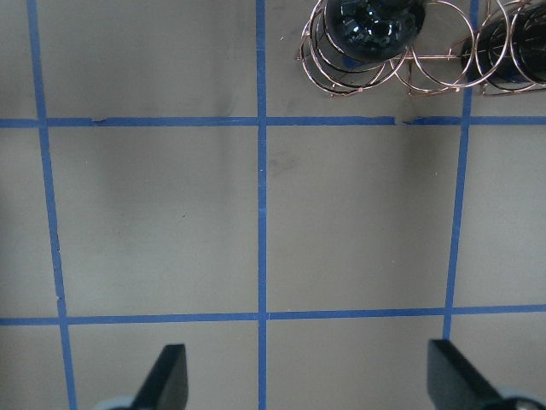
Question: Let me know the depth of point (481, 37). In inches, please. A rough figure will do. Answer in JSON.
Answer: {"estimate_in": 15}

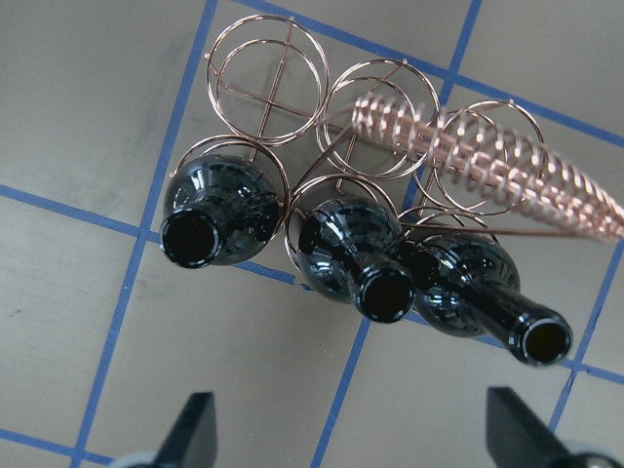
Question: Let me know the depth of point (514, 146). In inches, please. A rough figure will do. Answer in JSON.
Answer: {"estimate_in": 5}

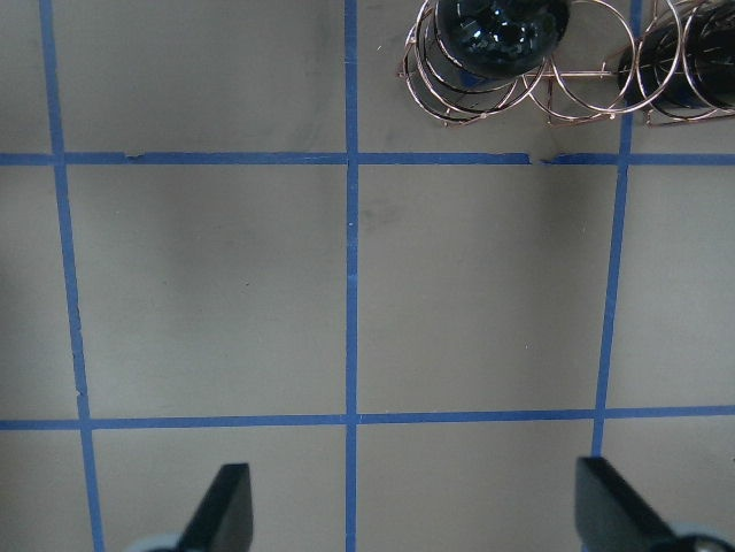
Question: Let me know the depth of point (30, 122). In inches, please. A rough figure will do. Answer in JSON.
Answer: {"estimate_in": 17}

